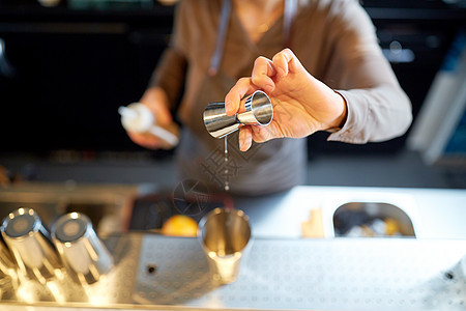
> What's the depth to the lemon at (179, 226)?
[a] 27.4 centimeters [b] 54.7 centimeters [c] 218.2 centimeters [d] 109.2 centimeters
d
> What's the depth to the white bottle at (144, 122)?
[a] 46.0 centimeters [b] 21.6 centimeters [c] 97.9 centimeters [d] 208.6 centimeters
c
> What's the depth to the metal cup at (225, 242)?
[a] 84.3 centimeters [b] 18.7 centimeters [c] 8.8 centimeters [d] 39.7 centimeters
a
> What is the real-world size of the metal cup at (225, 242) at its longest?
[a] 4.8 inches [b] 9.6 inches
a
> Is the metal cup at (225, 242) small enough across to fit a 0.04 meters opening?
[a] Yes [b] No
b
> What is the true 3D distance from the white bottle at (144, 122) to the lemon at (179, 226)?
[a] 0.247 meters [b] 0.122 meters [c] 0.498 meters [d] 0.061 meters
a
